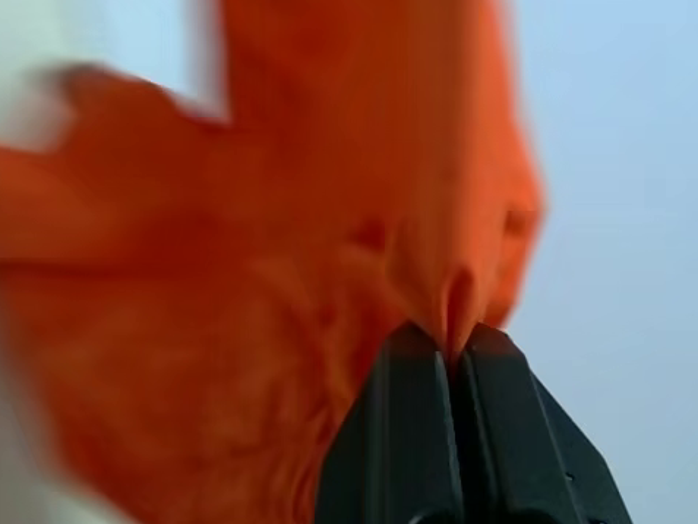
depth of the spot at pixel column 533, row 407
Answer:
6.9 centimetres, roughly.
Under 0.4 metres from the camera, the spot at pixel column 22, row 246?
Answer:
Yes.
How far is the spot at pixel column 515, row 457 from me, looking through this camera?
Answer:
6.3 centimetres from the camera.
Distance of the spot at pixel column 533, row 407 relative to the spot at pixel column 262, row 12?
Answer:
Roughly 11.6 centimetres.
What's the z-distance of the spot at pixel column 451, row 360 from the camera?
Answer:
It's 8.1 centimetres away.
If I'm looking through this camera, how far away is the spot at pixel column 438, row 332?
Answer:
Around 8.3 centimetres.
